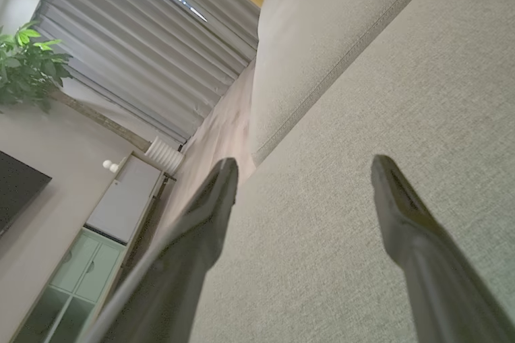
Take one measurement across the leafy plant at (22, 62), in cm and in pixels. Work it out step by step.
True size ≈ 67.8 cm
Endpoints: (22, 26), (22, 104)
Apparent size = 104 - 26 = 78 px
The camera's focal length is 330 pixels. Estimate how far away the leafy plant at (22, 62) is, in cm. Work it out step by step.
Depth = focal length × true size / apparent size = 330 × 67.8 / 78 = 286.8 cm
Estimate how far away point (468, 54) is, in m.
0.241
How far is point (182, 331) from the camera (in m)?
0.065
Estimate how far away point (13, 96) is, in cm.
282.7
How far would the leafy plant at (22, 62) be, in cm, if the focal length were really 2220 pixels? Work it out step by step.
Depth = focal length × true size / apparent size = 2220 × 67.8 / 78 = 1929.7 cm
